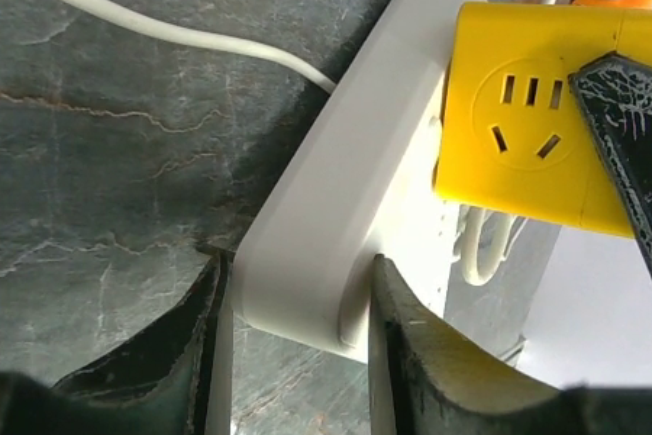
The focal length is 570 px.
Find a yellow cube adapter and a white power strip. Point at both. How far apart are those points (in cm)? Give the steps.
Yellow cube adapter: pixel (520, 154), depth ≈ 15.9 cm
White power strip: pixel (352, 197), depth ≈ 14.2 cm
Offset in the image plane ≈ 5.0 cm
Depth offset = 15.9 − 14.2 = 1.7 cm
Straight-line distance = √(offset in the image plane² + depth offset²) = √(5.0² + 1.7²) = 5.3 cm
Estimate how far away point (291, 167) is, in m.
0.152
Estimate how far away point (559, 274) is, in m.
0.757
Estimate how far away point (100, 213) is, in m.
0.130
